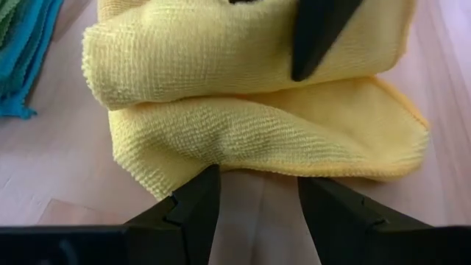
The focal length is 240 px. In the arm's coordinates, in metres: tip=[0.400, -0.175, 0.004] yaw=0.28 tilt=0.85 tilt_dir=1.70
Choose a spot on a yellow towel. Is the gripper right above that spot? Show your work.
Yellow towel: at (187, 59)
Spot straight below the gripper: (259, 176)
Gap right in the picture ≈ -0.033 m
Gap up in the picture ≈ 0.021 m
Picture right, in the arm's axes = (cos(yaw), sin(yaw)) = (cos(0.28), sin(0.28)) = (0.961, 0.276)
Picture up, in the arm's axes = (-sin(yaw), cos(yaw)) = (-0.276, 0.961)
Move = gap right * picture right + gap up * picture up = -0.033 * (0.961, 0.276) + 0.021 * (-0.276, 0.961) = (-0.038, 0.011) m
Target = tip + move = (0.400, -0.175) + (-0.038, 0.011) = (0.362, -0.164) m
Length of the move = sqrt((-0.038)^2 + 0.011^2) = 0.040 m
Lined up (within 0.02 m)? 0.040 >= 0.02, so no
